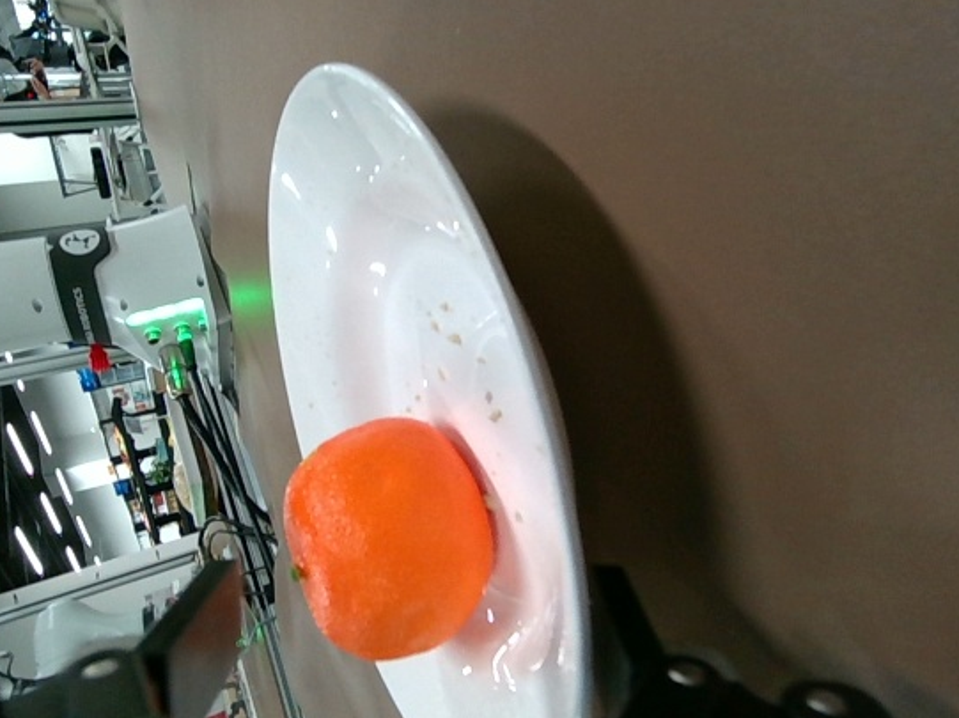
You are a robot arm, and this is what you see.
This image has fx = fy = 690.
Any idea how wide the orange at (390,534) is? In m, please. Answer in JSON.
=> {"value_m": 0.063}
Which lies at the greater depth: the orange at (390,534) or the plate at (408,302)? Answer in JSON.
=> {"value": "plate"}
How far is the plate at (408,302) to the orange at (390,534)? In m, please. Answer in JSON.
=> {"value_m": 0.077}
